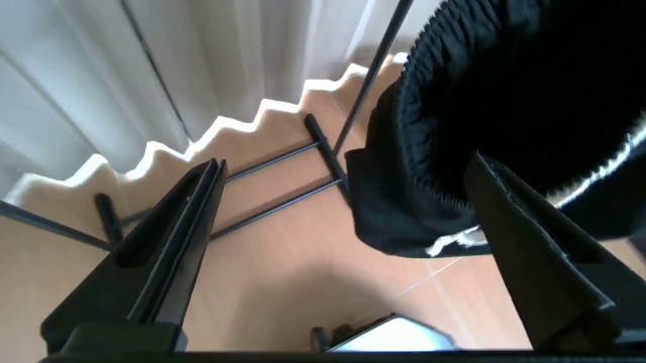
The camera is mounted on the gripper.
- farther from viewpoint the spot at pixel <220, 25> vs the spot at pixel <333, 271>: The spot at pixel <333, 271>.
- the spot at pixel <253, 104> depth: 47.0 inches.
- the spot at pixel <55, 179> camera range: 41.9 inches.
- depth of the spot at pixel <16, 164>: 36.8 inches.
- the spot at pixel <55, 179> to the spot at pixel <253, 104> straight line: 27.2 inches.
- the spot at pixel <411, 286> depth value: 44.2 inches.
- the spot at pixel <112, 166> depth estimate: 43.1 inches.
